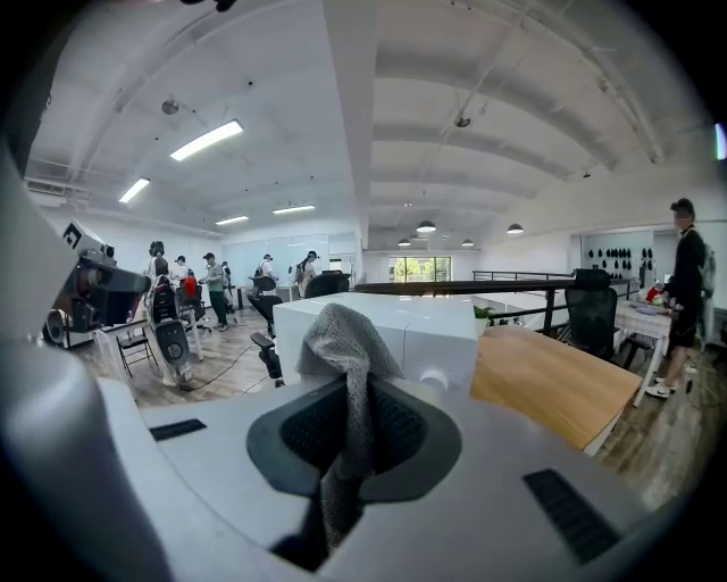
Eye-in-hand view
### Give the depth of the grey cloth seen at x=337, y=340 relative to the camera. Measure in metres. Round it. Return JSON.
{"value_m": 0.10}

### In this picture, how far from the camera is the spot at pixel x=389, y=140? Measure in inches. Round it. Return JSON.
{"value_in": 107}

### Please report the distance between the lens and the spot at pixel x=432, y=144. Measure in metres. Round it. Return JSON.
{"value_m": 2.75}

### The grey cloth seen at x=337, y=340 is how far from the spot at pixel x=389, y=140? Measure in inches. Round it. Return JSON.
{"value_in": 155}

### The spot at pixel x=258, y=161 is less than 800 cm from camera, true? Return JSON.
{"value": true}

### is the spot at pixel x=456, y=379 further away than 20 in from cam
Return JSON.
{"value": false}

